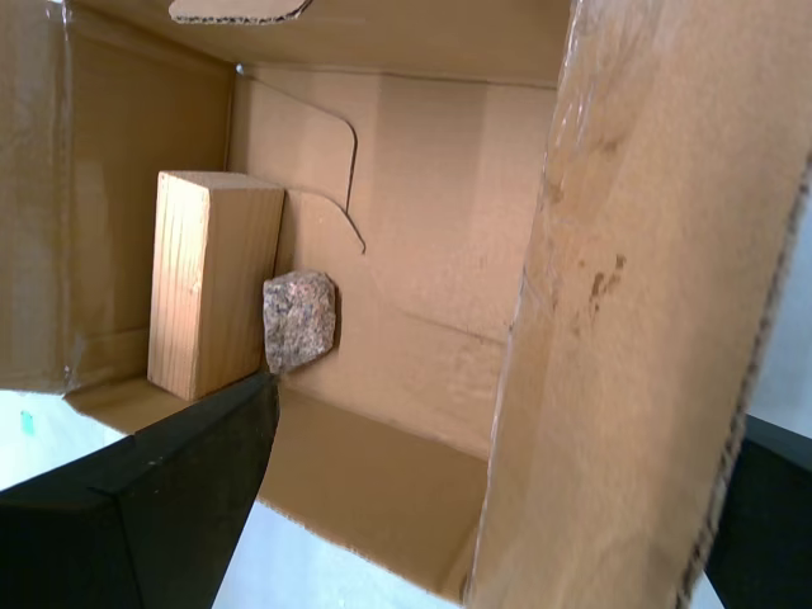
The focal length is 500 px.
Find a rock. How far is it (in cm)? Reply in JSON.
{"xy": [297, 298], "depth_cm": 28.3}
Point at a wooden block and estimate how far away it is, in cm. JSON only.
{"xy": [216, 218], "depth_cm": 25.3}
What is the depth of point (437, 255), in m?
0.266
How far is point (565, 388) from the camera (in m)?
0.122
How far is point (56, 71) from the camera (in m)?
0.223
